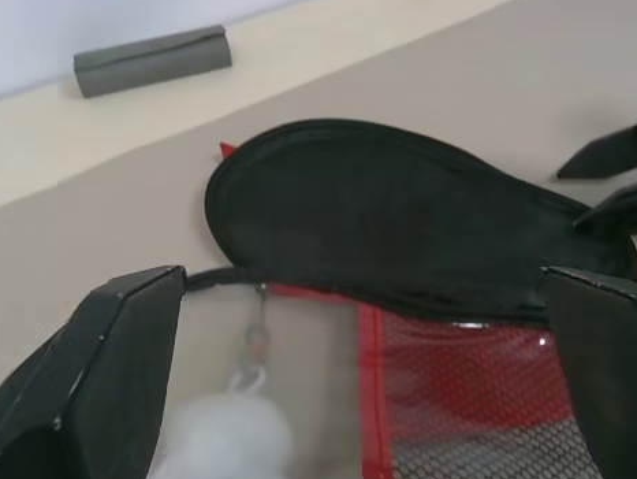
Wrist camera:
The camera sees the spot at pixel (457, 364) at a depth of 9.9 in.
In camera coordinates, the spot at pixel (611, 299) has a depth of 3.1 in.
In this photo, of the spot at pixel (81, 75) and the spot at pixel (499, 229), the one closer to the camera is the spot at pixel (499, 229).
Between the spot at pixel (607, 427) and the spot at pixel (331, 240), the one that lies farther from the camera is the spot at pixel (331, 240).
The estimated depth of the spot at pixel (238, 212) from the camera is 14.5 in.
